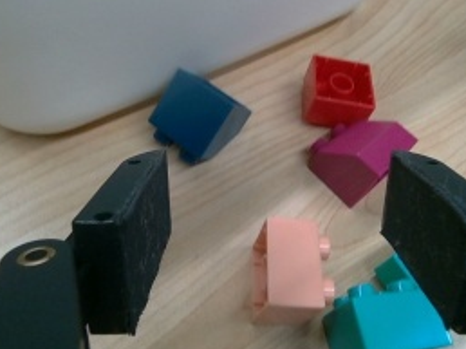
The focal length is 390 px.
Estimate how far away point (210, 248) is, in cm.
16.5
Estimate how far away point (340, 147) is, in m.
0.18
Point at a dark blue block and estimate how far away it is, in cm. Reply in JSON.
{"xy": [199, 116], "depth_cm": 17.2}
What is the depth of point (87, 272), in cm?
7.0
